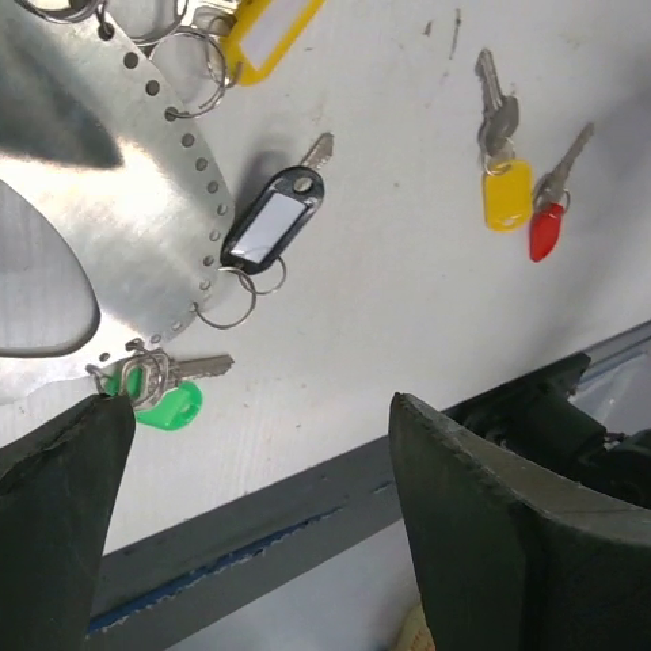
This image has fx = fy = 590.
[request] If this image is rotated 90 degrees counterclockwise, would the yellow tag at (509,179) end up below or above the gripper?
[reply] above
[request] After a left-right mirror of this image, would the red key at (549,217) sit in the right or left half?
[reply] left
